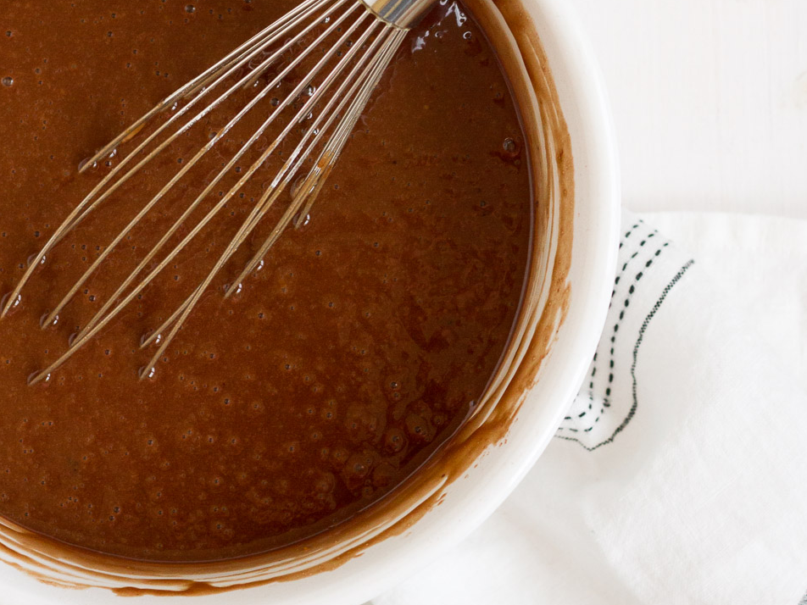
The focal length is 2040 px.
The z-distance from the camera to the metal whisk is 56 centimeters.
The depth of the whisk wire loop near <277, 146> is 58 centimeters.
The 3D distance between the whisk wire loop near <277, 146> and the metal whisk near <331, 50> comes to 3 centimeters.
Measured point to point, the point at <748, 253> and the point at <169, 73> are 20 centimeters apart.
Seen from the camera, the point at <376, 425> lies at a depth of 58 centimeters.
The point at <656, 507> has a depth from the camera of 62 centimeters.
Straight-line distance, the point at <656, 507> to the point at <376, 425>: 10 centimeters.
The point at <169, 73> is at a depth of 57 centimeters.
